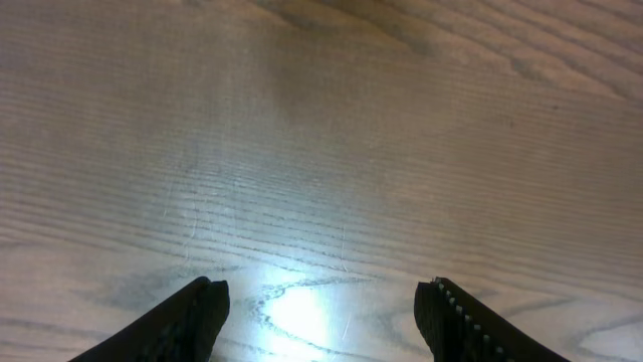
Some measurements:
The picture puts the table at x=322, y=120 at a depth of 9.5 in.
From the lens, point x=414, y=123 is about 9.8 in away.
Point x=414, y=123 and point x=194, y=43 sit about 6.6 in from each other.
